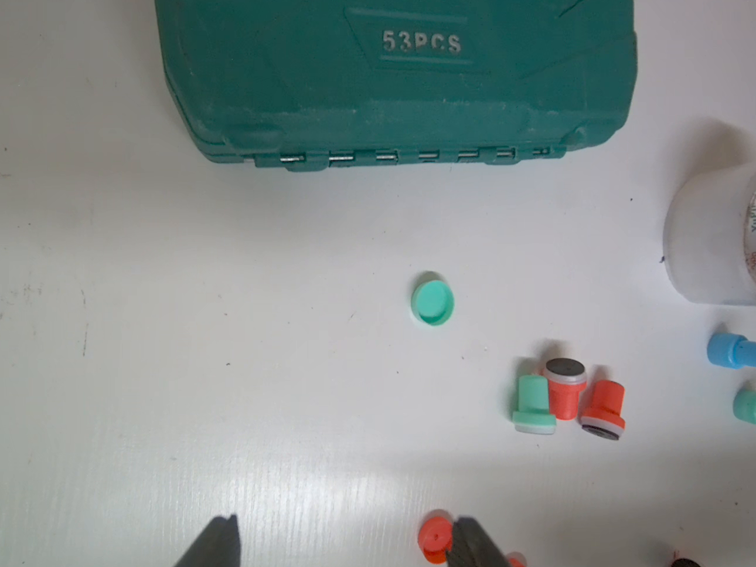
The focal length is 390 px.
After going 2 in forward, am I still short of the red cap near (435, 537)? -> yes
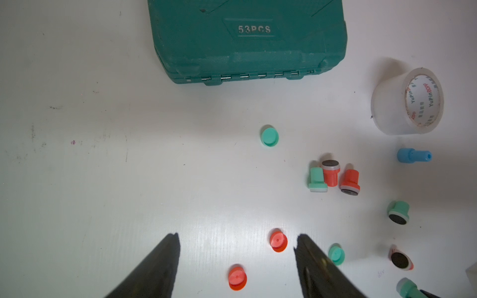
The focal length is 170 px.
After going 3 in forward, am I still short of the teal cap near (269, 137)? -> yes
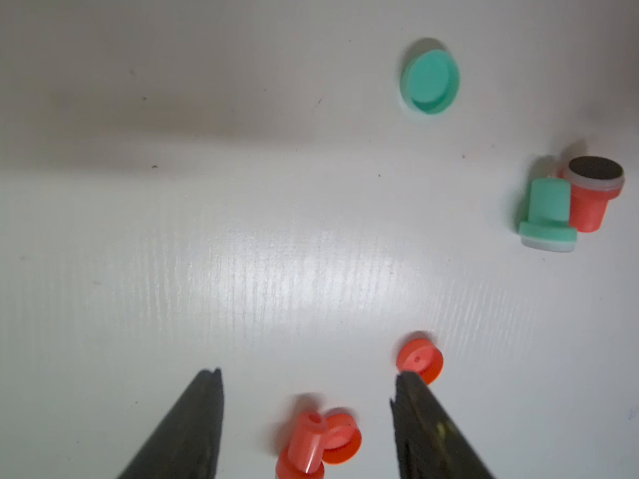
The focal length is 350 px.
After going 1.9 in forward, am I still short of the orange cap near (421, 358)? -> yes
